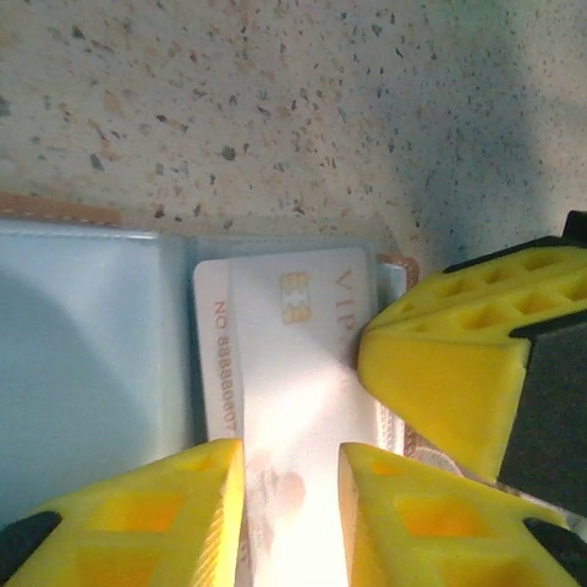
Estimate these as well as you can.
<question>Tell me the gap between the fingertips and the whitish credit card at 284,324. Answer in a sentence.</question>
<answer>The Euclidean distance from the gripper fingertips to the whitish credit card at 284,324 is 3.2 cm.</answer>
